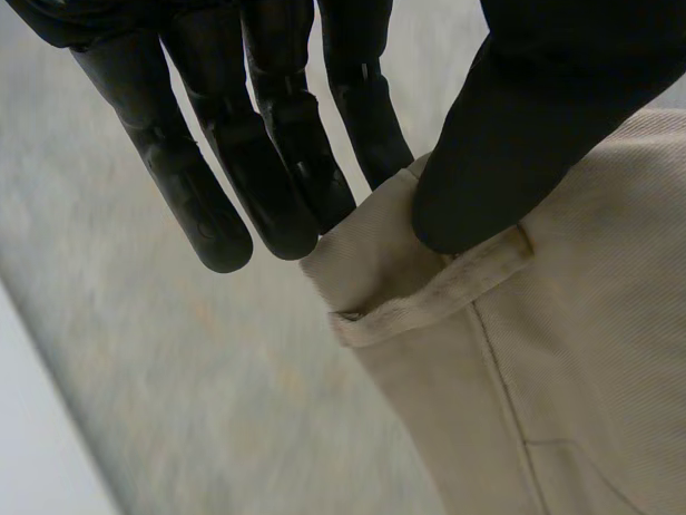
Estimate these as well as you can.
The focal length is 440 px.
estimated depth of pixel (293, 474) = 0.527 m.
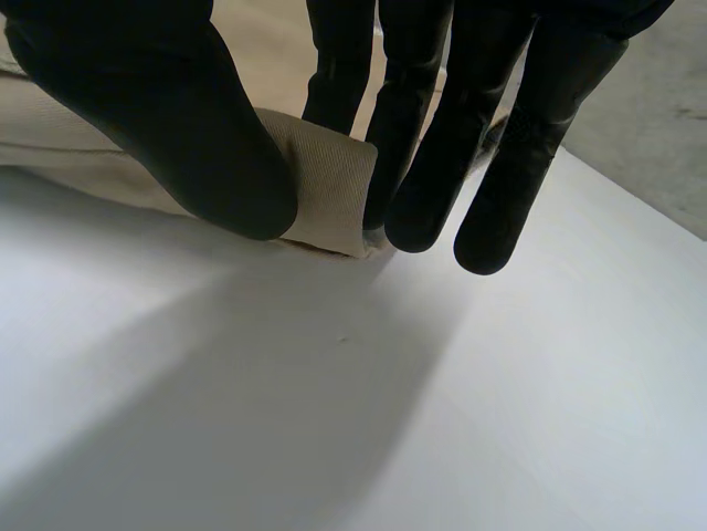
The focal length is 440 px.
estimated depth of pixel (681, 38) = 0.500 m.
